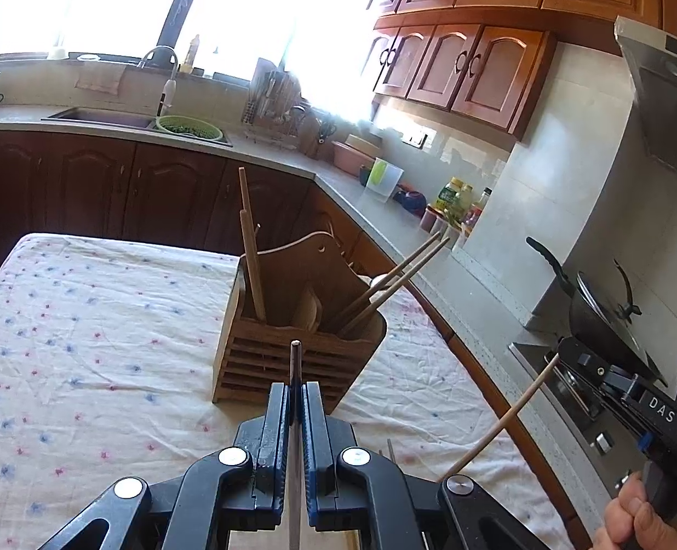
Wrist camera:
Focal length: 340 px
**Is it the cloth-covered table @ [78, 331] or the surface at [361, 262] that's closer to the camera?
[A] the surface at [361, 262]
[B] the cloth-covered table @ [78, 331]**
B

**The surface at [229, 200] is less than 240 cm from camera, true?
[A] No
[B] Yes**
B

**Quick one: depth of the surface at [413, 420]?
[A] 24.8 cm
[B] 121.5 cm
[C] 42.1 cm
[D] 71.5 cm**
C

**Pick the nearer of the surface at [494, 113] and the surface at [428, 67].
[A] the surface at [428, 67]
[B] the surface at [494, 113]**
B

**What's the z-distance of the surface at [276, 82] from the camera?
[A] 66.1 cm
[B] 609.1 cm
[C] 138.6 cm
[D] 290.6 cm**
C

**Where along the depth axis is the surface at [290, 79], counting from the camera?
[A] 241.8 cm
[B] 410.3 cm
[C] 142.4 cm
[D] 83.9 cm**
C

**How far is it from the cloth-covered table @ [78, 331] over to the surface at [494, 113]?
[A] 296.4 cm
[B] 187.3 cm
[C] 118.4 cm**
C

